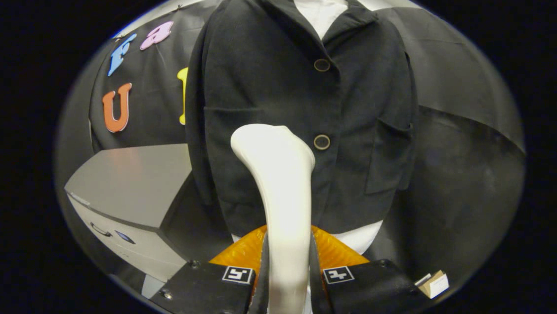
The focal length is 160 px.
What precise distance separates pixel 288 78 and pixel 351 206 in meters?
0.247

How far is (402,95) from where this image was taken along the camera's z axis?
0.194 meters

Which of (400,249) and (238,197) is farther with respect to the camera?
(400,249)

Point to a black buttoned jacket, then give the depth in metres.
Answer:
(268, 81), 0.185 metres

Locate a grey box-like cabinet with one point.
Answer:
(130, 191)

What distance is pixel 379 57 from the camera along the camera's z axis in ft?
0.546

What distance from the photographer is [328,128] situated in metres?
0.203

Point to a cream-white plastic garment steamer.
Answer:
(280, 181)

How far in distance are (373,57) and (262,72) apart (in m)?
0.177

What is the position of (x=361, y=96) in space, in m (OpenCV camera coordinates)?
(0.116, -0.102, 0.191)

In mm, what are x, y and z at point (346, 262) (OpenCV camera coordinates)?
(39, 72, 68)

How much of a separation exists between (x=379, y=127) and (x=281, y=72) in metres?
0.170

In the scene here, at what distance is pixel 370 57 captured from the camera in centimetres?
16.7

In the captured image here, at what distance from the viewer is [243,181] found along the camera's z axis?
22.3 centimetres

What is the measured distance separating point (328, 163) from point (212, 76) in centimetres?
22.5

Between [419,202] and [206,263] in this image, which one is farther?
[419,202]

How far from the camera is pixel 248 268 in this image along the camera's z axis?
0.063 metres

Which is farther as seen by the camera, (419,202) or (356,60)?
(419,202)

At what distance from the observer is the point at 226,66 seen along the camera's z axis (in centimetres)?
18.2

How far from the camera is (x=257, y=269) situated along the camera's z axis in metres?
0.069

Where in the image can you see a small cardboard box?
(435, 283)

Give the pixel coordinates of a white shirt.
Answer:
(320, 10)
